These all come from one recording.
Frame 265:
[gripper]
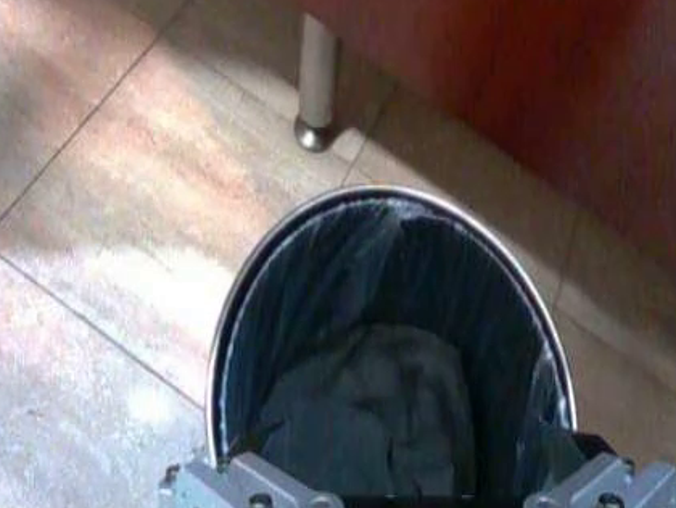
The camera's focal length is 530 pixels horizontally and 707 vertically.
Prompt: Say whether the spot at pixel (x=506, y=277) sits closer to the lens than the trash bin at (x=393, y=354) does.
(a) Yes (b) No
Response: (a)

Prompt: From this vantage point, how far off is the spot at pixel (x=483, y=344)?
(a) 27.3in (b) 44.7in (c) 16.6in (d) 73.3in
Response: (c)

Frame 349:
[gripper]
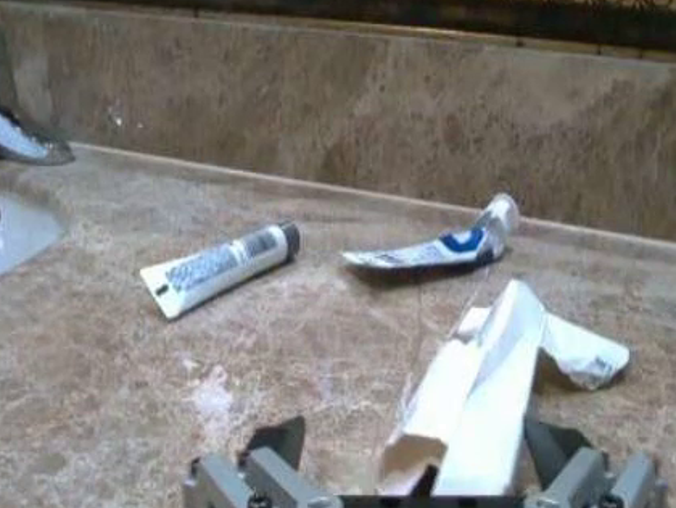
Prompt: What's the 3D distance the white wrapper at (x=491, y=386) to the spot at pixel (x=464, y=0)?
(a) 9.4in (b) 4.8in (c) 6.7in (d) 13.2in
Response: (d)

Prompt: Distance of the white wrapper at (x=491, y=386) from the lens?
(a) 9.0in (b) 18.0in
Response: (a)

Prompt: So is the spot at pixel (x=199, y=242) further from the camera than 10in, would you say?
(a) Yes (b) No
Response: (a)

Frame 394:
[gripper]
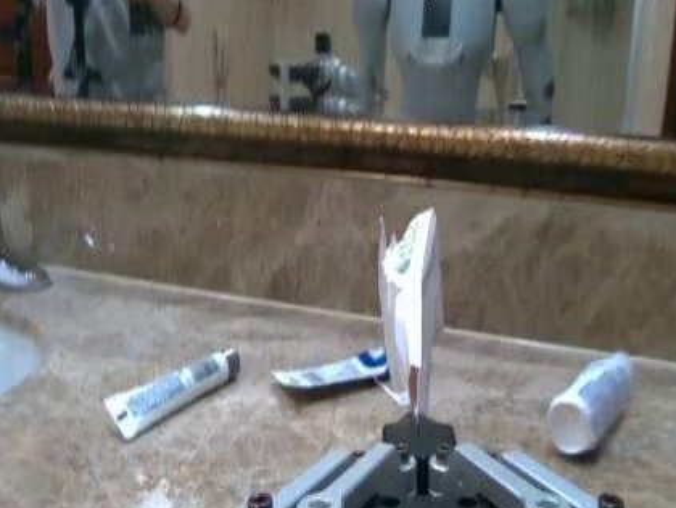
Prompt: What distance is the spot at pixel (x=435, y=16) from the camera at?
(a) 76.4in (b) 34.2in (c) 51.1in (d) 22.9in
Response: (c)

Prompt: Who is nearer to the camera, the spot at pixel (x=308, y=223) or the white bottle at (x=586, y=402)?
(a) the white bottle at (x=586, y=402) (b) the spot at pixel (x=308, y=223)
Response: (a)

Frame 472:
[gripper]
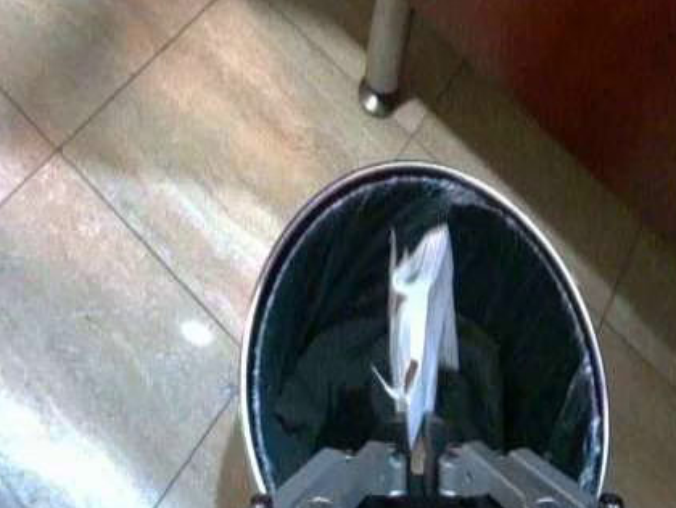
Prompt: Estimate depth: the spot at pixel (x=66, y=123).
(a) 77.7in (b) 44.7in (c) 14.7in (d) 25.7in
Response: (d)

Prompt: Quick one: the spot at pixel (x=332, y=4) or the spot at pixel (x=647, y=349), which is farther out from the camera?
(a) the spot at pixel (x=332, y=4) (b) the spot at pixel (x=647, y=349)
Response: (a)

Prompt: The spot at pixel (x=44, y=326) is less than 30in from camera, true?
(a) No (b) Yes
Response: (b)

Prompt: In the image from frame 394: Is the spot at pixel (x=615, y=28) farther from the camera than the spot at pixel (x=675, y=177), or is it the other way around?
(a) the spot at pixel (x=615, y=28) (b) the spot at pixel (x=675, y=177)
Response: (a)

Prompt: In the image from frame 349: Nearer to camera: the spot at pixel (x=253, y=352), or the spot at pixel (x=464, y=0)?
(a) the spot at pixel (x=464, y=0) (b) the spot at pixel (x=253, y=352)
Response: (b)

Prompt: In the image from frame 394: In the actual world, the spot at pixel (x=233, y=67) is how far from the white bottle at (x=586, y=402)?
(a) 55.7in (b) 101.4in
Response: (b)

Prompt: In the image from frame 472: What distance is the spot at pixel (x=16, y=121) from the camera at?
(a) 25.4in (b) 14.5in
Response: (a)

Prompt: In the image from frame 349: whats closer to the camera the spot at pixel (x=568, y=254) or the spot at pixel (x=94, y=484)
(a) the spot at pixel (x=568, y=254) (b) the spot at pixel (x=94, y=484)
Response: (b)

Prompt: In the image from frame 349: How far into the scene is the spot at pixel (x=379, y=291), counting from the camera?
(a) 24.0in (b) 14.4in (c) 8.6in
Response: (b)

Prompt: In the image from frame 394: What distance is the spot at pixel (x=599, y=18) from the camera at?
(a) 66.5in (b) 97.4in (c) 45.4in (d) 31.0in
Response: (b)

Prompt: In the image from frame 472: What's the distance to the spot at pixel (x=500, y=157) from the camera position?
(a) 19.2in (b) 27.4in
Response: (b)

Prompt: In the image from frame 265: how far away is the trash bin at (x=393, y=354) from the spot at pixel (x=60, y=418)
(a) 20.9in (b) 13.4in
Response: (b)

